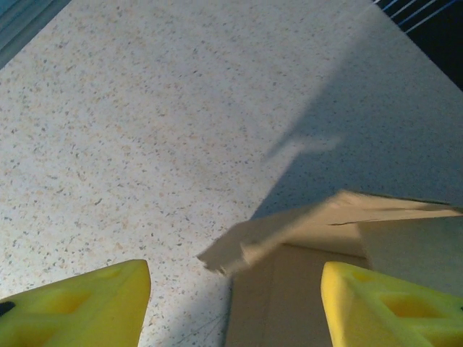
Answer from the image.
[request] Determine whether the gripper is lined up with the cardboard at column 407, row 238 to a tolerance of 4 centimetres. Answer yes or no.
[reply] No.
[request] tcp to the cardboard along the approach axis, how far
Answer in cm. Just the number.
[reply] 3.5
